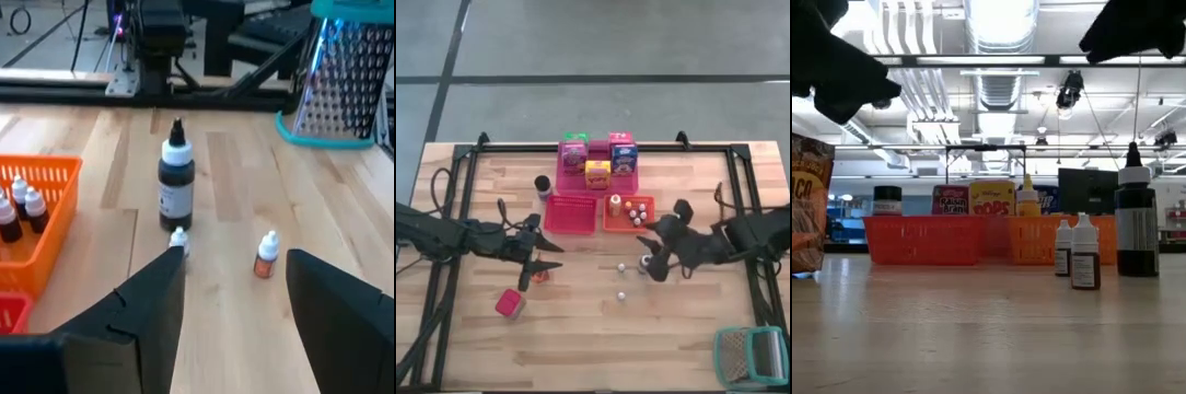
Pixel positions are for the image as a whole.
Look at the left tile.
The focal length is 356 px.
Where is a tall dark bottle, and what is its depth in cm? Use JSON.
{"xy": [175, 180], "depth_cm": 33.3}
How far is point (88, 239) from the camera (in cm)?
35.7
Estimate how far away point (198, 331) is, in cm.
28.3
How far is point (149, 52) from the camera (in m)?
0.561
